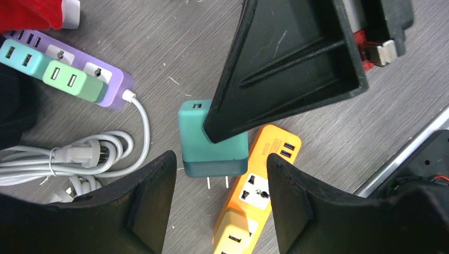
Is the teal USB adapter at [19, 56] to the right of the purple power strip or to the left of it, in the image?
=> left
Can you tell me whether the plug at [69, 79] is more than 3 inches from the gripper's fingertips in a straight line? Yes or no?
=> yes
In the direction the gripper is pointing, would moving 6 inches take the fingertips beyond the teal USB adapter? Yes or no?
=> yes
